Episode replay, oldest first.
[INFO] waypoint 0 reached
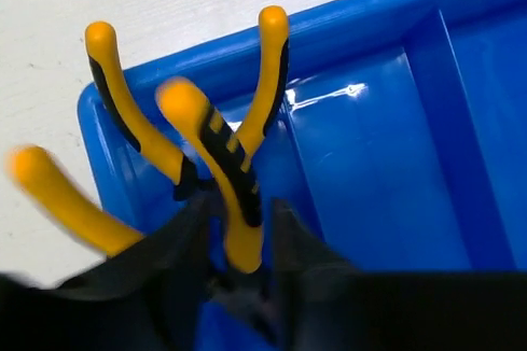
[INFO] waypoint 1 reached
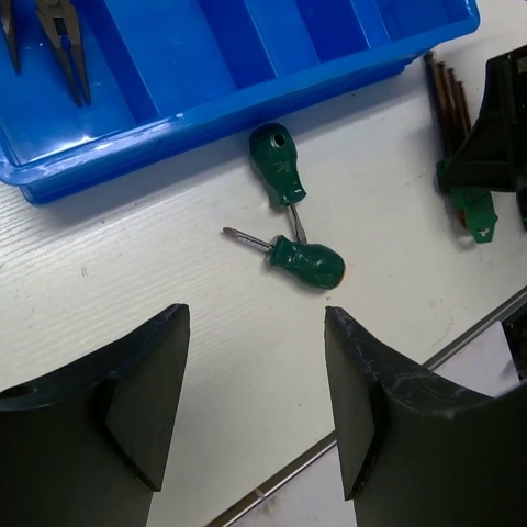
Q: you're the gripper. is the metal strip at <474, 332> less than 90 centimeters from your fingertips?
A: yes
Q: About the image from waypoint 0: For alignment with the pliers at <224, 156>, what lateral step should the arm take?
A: The side-to-side move that centers the gripper on the pliers at <224, 156> is 0.3 centimeters left.
